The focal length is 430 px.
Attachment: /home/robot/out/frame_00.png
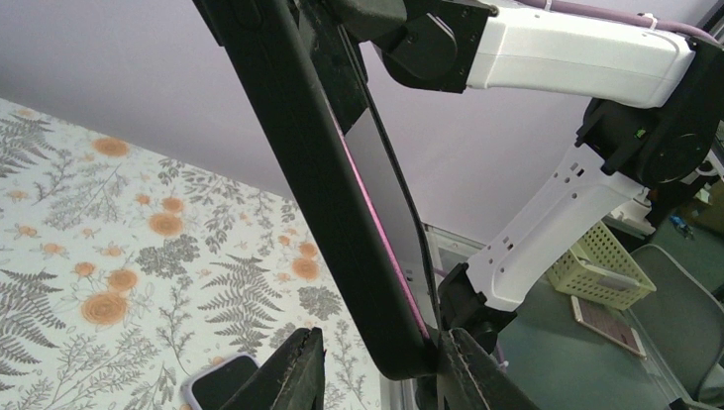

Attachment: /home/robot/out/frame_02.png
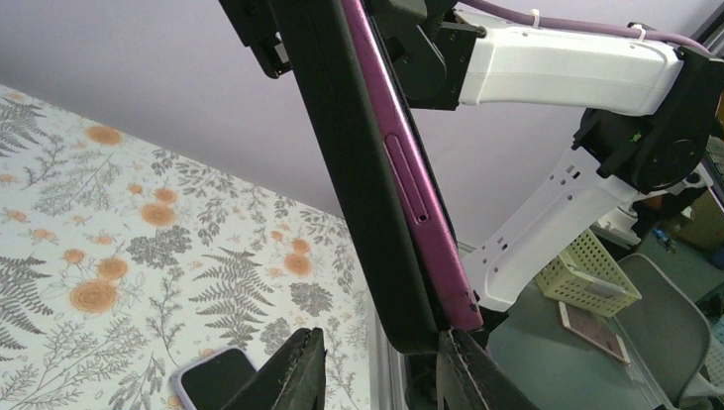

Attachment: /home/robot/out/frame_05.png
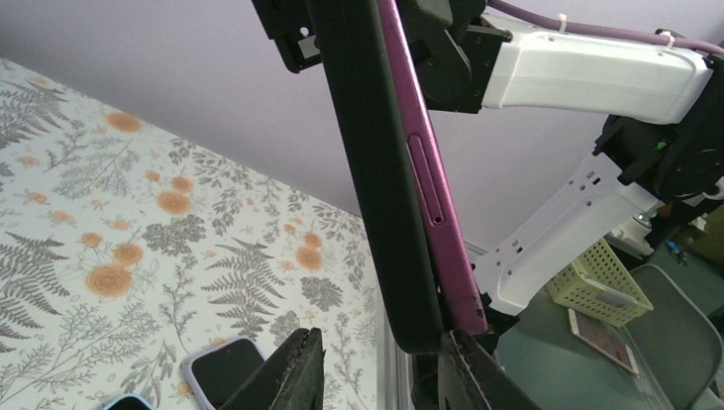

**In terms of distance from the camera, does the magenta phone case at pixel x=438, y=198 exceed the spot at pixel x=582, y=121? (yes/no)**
No.

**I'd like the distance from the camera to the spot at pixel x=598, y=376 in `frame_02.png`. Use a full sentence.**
Along the camera's viewing axis, the spot at pixel x=598, y=376 in `frame_02.png` is 29.2in out.

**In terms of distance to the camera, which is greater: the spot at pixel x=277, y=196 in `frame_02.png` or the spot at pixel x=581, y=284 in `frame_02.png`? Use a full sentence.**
Comparing how far the spot at pixel x=277, y=196 in `frame_02.png` and the spot at pixel x=581, y=284 in `frame_02.png` are from the camera, the farther is the spot at pixel x=581, y=284 in `frame_02.png`.

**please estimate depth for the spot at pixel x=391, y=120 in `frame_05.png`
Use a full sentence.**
The picture puts the spot at pixel x=391, y=120 in `frame_05.png` at a depth of 3.6in.

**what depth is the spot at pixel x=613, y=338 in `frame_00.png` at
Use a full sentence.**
The spot at pixel x=613, y=338 in `frame_00.png` has a depth from the camera of 31.5in.

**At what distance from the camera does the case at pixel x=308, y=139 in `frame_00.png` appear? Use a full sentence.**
Measured from the camera, the case at pixel x=308, y=139 in `frame_00.png` is 3.4in away.

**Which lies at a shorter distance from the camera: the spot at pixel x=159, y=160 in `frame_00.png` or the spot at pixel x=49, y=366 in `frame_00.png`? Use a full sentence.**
Comparing how far the spot at pixel x=159, y=160 in `frame_00.png` and the spot at pixel x=49, y=366 in `frame_00.png` are from the camera, the nearer is the spot at pixel x=49, y=366 in `frame_00.png`.

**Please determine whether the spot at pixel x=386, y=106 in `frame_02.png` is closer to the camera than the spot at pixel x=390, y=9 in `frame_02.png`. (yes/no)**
Yes.

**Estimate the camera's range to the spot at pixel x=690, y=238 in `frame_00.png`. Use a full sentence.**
The spot at pixel x=690, y=238 in `frame_00.png` sits 156.5in from the camera.

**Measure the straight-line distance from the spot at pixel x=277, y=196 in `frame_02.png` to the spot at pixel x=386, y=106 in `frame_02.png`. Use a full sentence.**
distance from the spot at pixel x=277, y=196 in `frame_02.png` to the spot at pixel x=386, y=106 in `frame_02.png` is roughly 25.4in

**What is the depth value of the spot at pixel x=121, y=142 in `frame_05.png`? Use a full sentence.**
From where the picture was taken, the spot at pixel x=121, y=142 in `frame_05.png` is about 23.8in away.

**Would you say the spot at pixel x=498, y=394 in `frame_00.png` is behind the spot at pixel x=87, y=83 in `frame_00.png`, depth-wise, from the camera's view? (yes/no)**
No.

